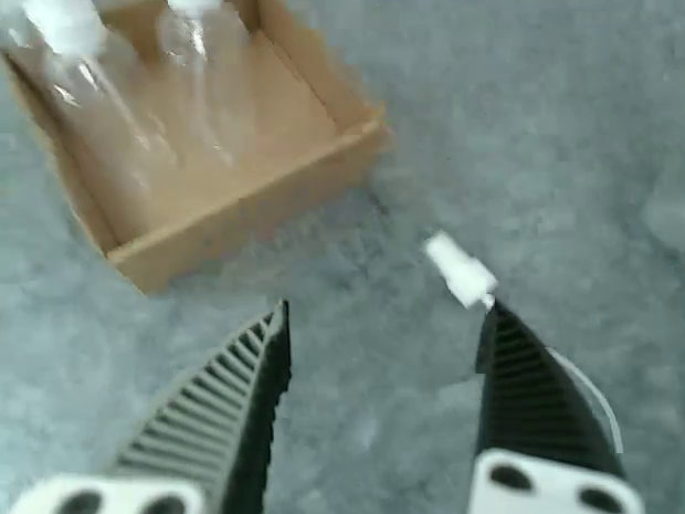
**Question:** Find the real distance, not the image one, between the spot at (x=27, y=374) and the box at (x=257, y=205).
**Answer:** roughly 15.1 cm

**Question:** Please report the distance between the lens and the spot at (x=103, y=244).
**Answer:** Looks like 25.4 cm.

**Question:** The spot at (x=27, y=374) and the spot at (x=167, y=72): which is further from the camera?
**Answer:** The spot at (x=167, y=72) is more distant.

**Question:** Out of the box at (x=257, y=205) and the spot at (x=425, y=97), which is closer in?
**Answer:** Closer: the box at (x=257, y=205)

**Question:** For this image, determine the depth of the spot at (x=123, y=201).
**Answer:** About 31.5 cm.

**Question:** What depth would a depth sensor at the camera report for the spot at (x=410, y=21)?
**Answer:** That's 41.4 cm.

